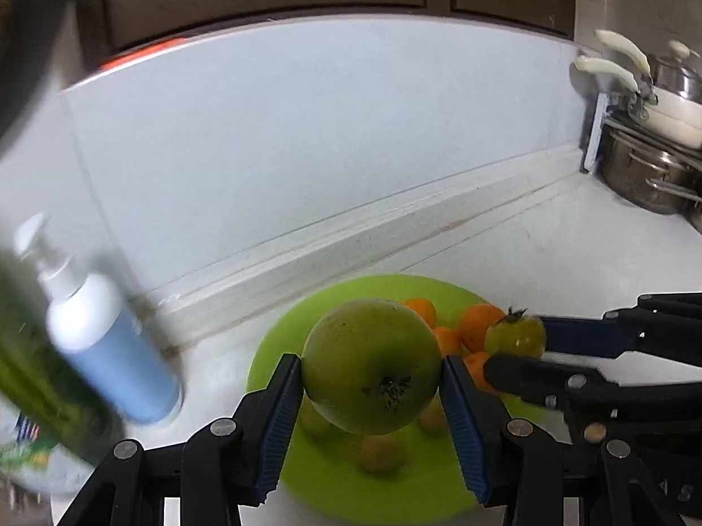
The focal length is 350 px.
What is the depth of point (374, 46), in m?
0.256
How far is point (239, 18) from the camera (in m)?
0.233
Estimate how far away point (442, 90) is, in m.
0.323
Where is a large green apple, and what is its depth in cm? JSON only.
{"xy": [372, 364], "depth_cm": 10.1}
